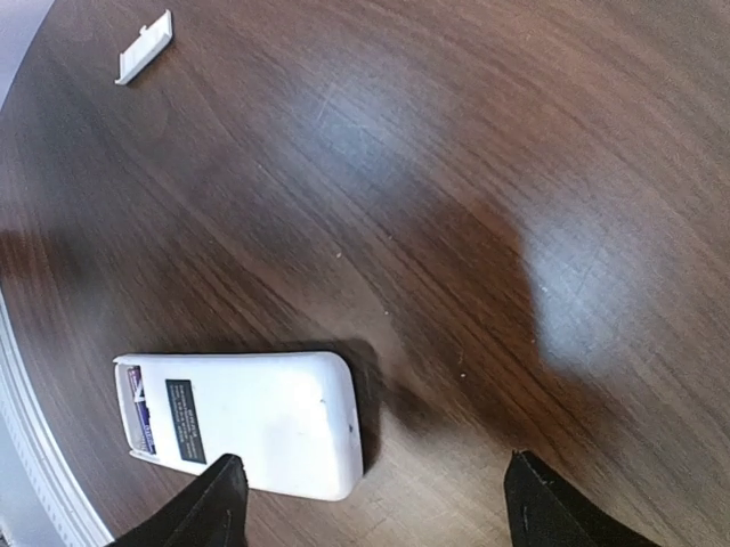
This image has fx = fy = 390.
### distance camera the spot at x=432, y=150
12.8 cm

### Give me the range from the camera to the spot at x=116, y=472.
19.1 cm

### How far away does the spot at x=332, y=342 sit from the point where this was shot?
13.8 cm

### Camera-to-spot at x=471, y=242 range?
12.2 cm

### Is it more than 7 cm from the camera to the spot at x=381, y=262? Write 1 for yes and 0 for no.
1

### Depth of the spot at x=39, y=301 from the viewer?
23.3 cm

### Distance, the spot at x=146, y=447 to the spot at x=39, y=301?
18.5 cm

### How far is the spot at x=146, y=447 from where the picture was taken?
15.7 cm

